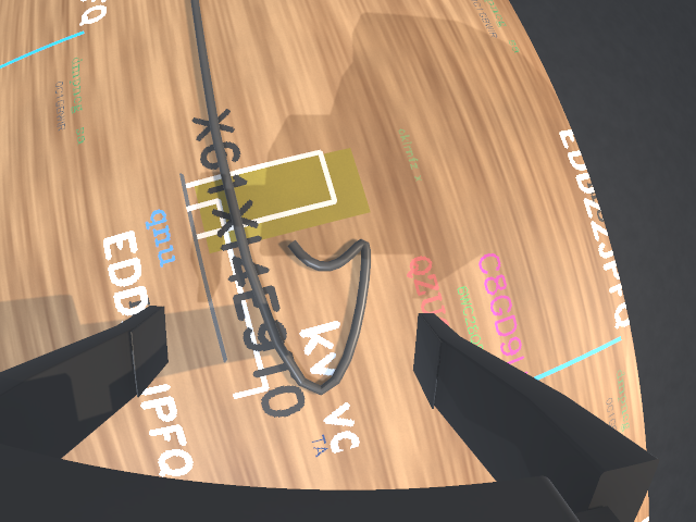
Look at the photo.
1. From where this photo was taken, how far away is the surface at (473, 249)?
~22.5 cm.
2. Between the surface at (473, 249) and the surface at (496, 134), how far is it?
~7.0 cm.
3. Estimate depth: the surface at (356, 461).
~20.2 cm.
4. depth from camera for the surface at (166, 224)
~20.4 cm.
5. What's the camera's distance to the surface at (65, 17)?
~21.0 cm.
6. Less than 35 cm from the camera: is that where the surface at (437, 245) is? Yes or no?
Yes.
